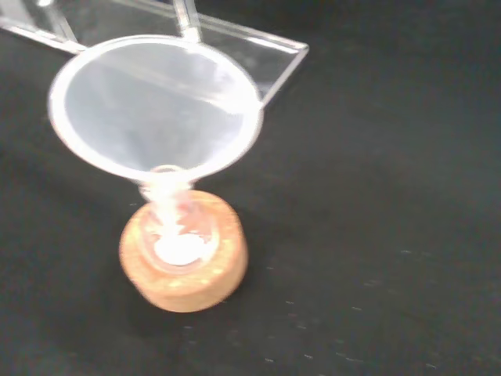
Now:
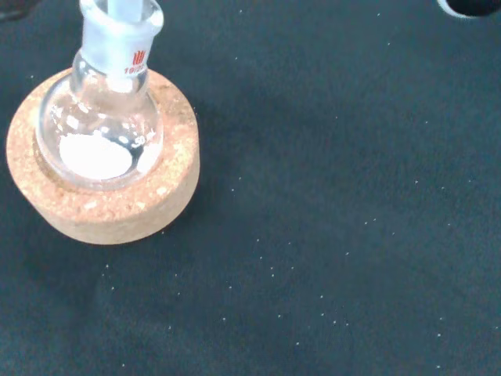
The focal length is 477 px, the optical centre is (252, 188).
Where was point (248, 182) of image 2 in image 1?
[280, 261]
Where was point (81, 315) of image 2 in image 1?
[172, 362]
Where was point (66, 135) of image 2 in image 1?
[157, 241]
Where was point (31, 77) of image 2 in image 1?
[131, 204]
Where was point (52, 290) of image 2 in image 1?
[153, 346]
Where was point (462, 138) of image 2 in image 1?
[440, 214]
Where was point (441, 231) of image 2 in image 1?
[427, 285]
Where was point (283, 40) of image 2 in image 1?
[300, 158]
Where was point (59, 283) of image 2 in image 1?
[157, 342]
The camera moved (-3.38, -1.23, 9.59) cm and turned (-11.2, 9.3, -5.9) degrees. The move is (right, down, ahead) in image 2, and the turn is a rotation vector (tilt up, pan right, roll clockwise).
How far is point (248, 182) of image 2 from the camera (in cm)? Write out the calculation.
In image 1: (280, 261)
Lens distortion: small
Without the rotation = (280, 261) rotated by (11.2, -9.3, 5.9) degrees = (200, 166)
Shift in x = 200 - 248 = -48 px
Pixels from centre = 200 - 252 = -52 px
Depth = (focal length × move right - pixels from centre × move ahead) / shift = (477 × (-3.38) - (-52) × 9.59) / (-48) = (-1612.26 - (-498.68)) / (-48) = -1113.58 / (-48) = 23.2 cm
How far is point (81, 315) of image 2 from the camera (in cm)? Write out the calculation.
In image 1: (172, 362)
Lens distortion: small
Without the rotation = (172, 362) rotated by (11.2, -9.3, 5.9) degrees = (82, 254)
Shift in y = 254 - 315 = -61 px
Pixels from centre = 254 - 188 = 66 px
Depth = (focal length × move down - pixels from centre × move ahead) / shift = (477 × (-1.23) - 66 × 9.59) / (-61) = (-586.71 - 632.94) / (-61) = -1219.65 / (-61) = 20.0 cm
